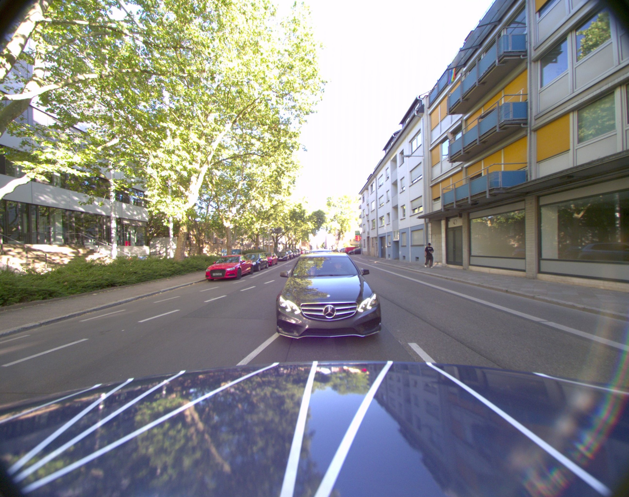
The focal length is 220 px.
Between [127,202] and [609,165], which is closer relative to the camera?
[609,165]

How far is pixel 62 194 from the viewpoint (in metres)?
18.6

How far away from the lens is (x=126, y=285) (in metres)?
9.97

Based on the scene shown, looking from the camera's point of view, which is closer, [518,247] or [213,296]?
[213,296]

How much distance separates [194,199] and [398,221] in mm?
19549

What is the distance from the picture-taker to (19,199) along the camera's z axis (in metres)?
15.9

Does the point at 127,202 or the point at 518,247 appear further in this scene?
the point at 127,202

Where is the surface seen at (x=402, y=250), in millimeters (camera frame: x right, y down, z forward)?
(9052, -98, 22930)

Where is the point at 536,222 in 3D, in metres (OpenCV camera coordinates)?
(8.82, -1.14, 8.83)

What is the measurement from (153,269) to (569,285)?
18.4 m

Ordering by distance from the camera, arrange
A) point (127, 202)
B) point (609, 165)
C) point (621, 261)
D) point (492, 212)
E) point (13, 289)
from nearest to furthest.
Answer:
point (609, 165) < point (13, 289) < point (492, 212) < point (621, 261) < point (127, 202)

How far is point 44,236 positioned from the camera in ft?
60.2

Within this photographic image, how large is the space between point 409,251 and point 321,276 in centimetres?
1690

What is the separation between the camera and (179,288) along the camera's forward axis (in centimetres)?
1056

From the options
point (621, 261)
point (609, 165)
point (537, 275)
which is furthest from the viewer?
point (621, 261)

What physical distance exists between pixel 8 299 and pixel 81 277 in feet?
8.70

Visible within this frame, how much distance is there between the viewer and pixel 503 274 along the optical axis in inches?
415

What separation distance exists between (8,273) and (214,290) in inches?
250

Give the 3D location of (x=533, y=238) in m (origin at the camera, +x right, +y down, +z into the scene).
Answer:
(8.79, -0.51, 8.90)

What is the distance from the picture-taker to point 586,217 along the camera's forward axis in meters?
12.7

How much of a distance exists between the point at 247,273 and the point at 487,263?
13599 mm

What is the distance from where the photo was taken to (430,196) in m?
16.9

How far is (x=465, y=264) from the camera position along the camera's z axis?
1308cm
